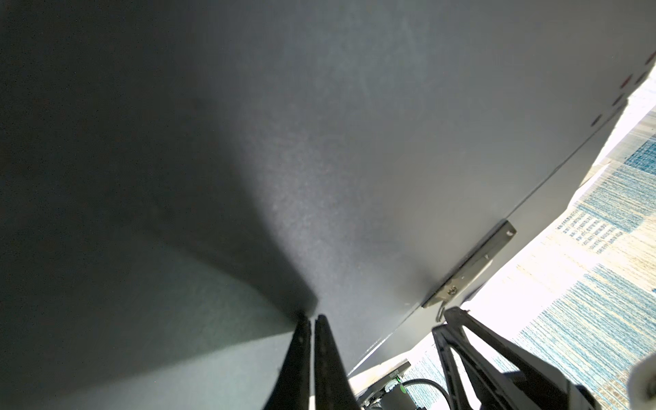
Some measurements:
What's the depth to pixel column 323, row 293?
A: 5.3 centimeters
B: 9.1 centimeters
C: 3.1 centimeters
B
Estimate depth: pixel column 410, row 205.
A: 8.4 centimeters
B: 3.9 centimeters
A
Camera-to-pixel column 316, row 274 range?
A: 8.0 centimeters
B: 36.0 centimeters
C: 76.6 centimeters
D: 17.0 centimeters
A
